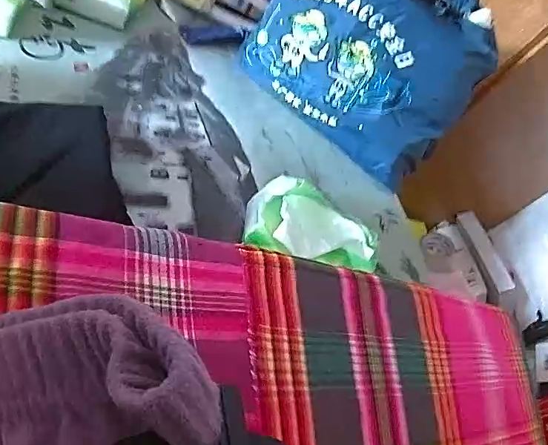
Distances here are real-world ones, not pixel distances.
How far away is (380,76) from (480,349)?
0.330 meters

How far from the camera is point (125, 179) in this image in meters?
0.386

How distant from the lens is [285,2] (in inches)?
20.56

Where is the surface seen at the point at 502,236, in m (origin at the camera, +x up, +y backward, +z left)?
(-0.022, -1.284, -0.709)

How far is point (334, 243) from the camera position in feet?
1.430

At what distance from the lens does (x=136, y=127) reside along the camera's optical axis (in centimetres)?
42.6

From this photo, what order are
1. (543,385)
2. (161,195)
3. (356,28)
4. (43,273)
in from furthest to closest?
(543,385) → (356,28) → (161,195) → (43,273)

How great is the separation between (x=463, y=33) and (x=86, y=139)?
0.452 m

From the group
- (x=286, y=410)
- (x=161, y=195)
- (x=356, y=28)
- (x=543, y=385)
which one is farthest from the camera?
(x=543, y=385)

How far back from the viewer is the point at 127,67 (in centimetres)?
47.0

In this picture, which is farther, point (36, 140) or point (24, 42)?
point (24, 42)

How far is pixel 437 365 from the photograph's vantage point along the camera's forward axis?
11.84 inches

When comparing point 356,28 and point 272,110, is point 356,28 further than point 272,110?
No

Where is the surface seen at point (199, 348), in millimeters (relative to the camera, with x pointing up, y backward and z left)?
(-59, -204, 34)

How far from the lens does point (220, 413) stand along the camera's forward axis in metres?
0.093

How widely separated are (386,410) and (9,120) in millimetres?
341

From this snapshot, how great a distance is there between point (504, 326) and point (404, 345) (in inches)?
6.88

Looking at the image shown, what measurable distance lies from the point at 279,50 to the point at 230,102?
0.315ft

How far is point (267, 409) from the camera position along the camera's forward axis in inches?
8.13

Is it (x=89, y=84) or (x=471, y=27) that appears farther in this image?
(x=471, y=27)

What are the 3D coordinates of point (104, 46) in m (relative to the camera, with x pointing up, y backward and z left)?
(0.207, -0.469, 0.185)

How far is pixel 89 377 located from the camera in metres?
0.104

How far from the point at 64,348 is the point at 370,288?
0.734ft
